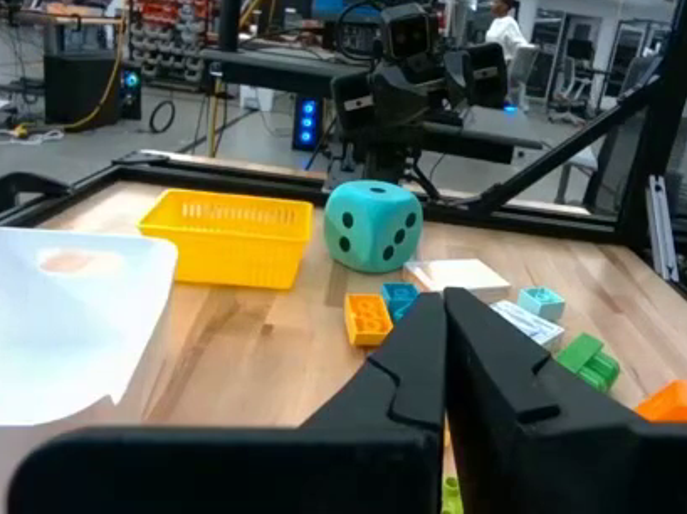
If someone said the camera shows the block located at 679,405 on the gripper's right, would you agree or disagree? Return JSON. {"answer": "agree"}
Which half of the frame is the better place to drop a tool that must not touch the part of the white tray located at 7,335, left or right? Return JSON. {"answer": "right"}
If the image is turned a quarter turn clockwise, does the block located at 679,405 end up lower or higher than the teal die located at 373,214? Return JSON. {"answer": "lower"}
After applying np.flipud to the image, which would appear higher, the teal die located at 373,214 or the block located at 679,405? Return JSON. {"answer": "the block"}
